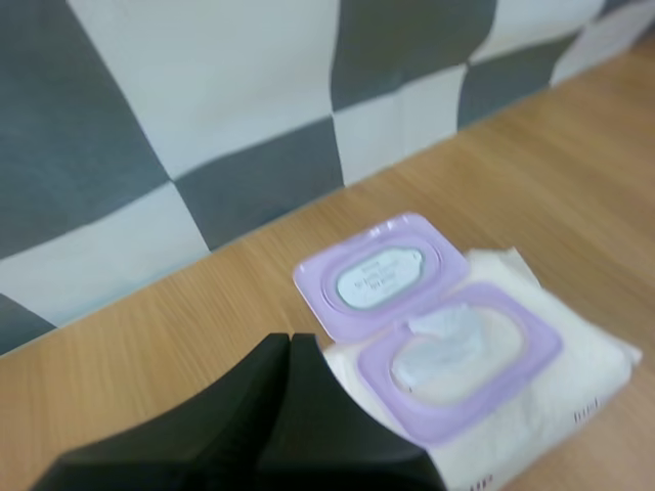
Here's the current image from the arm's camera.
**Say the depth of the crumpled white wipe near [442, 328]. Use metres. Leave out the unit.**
0.244

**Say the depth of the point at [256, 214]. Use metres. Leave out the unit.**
0.394

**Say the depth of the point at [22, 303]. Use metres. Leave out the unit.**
0.323

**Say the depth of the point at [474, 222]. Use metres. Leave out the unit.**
0.386

